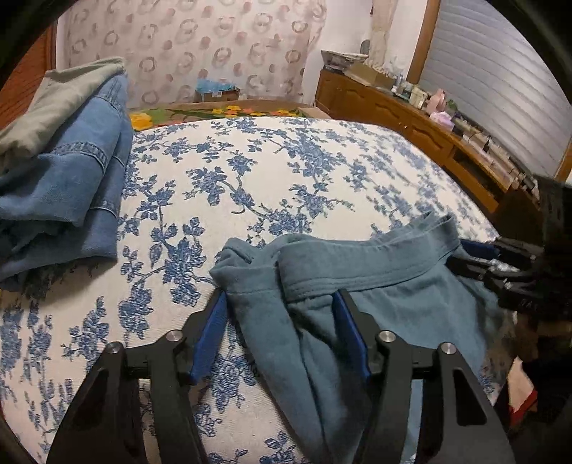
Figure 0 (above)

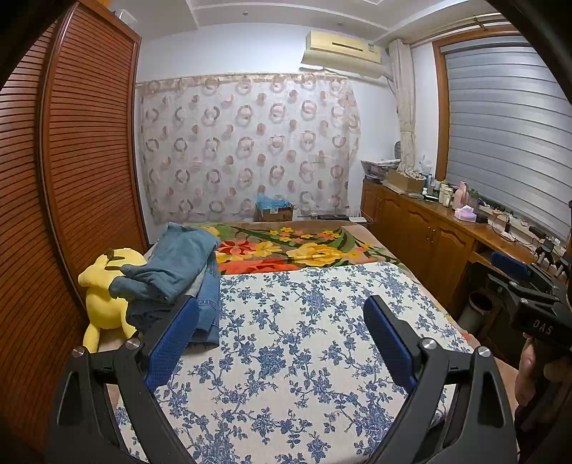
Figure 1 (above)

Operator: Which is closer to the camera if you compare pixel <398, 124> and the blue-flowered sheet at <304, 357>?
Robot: the blue-flowered sheet at <304, 357>
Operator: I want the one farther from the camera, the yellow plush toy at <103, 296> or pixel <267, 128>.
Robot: pixel <267, 128>
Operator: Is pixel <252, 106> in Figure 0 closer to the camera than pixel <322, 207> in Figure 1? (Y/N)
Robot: Y
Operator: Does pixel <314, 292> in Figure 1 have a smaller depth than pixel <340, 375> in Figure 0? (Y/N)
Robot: N
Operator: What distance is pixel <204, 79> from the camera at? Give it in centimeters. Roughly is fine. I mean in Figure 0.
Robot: 134 cm
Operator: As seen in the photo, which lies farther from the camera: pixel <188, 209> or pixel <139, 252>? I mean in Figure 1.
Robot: pixel <188, 209>
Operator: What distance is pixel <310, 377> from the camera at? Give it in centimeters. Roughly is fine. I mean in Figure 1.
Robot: 28 cm
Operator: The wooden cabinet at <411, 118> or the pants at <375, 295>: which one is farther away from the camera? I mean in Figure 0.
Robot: the wooden cabinet
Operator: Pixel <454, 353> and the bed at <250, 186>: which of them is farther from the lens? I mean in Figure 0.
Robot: the bed at <250, 186>
